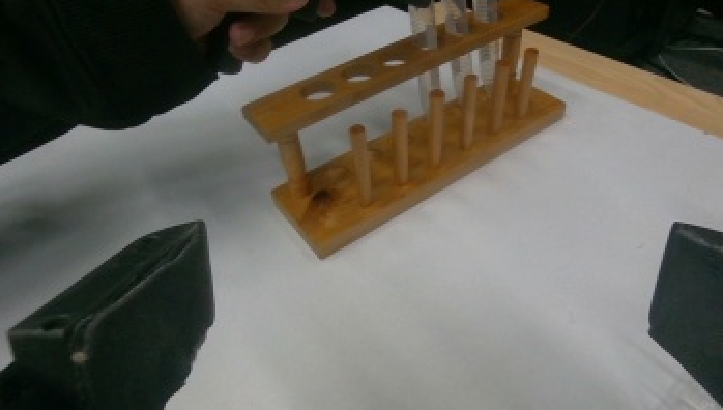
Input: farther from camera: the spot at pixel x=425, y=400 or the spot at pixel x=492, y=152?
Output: the spot at pixel x=492, y=152
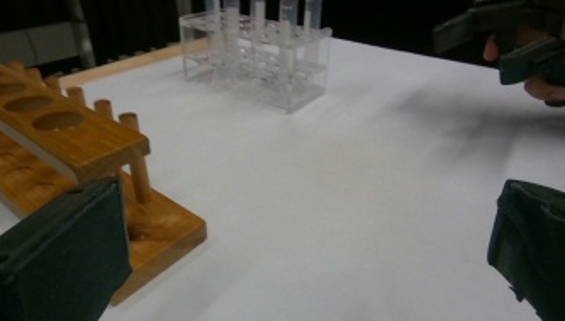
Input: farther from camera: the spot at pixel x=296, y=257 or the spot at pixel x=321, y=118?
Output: the spot at pixel x=321, y=118
